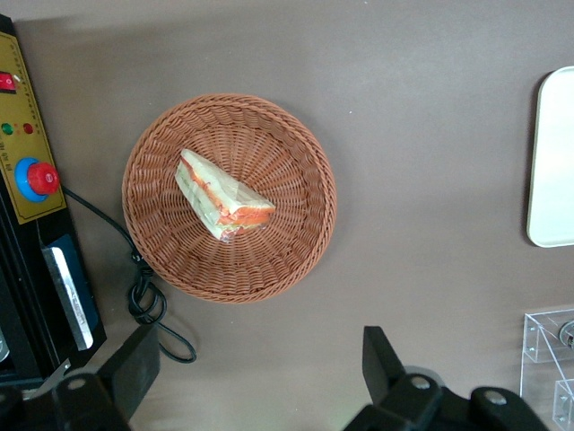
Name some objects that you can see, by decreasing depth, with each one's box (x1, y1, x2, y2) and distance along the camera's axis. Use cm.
- clear acrylic box: [520, 309, 574, 431], 61.3 cm
- white plastic tray: [527, 66, 574, 247], 53.7 cm
- brown wicker basket: [123, 94, 336, 303], 49.0 cm
- wrapped sandwich: [176, 149, 275, 242], 40.8 cm

